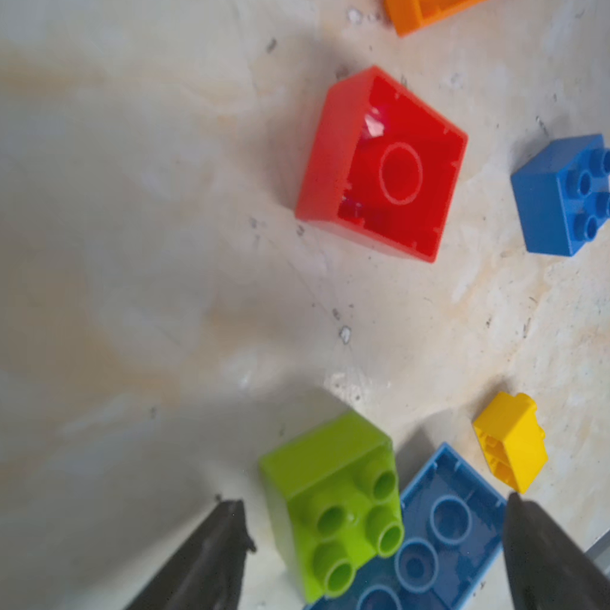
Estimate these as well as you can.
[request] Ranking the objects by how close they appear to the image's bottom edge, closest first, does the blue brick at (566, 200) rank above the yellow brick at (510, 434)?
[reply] No
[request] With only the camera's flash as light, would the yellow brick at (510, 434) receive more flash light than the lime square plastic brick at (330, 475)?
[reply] No
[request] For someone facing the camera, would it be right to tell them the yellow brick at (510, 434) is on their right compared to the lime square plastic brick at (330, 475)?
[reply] No
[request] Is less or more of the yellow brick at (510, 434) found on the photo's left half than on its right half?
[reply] Less
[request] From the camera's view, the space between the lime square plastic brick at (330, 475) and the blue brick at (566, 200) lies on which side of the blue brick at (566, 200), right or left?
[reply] Left
